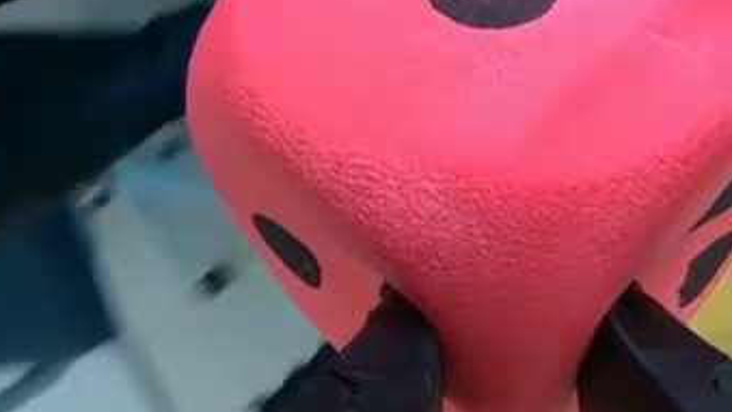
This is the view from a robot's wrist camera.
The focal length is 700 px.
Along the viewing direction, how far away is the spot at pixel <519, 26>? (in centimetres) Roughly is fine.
9
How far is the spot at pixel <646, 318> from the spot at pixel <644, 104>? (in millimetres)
26
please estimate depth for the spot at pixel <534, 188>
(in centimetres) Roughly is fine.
8
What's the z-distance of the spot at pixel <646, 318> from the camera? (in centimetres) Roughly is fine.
8
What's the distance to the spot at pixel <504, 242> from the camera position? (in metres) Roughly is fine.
0.08
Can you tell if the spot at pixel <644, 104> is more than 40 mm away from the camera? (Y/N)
Y.
